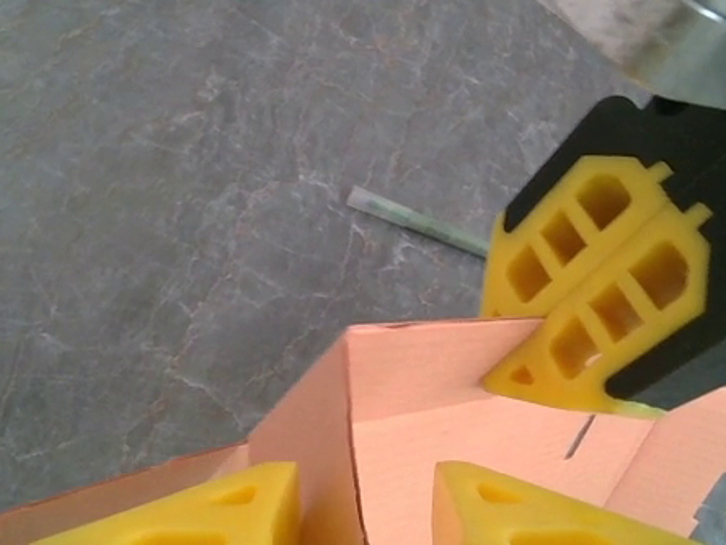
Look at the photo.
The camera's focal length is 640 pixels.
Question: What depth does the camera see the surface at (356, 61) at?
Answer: ~18.2 in

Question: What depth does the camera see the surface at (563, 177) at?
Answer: ~5.3 in

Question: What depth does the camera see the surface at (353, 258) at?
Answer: ~14.7 in

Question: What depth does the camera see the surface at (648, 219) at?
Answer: ~4.7 in

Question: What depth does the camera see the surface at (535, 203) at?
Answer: ~5.5 in

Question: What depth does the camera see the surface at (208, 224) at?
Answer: ~13.7 in

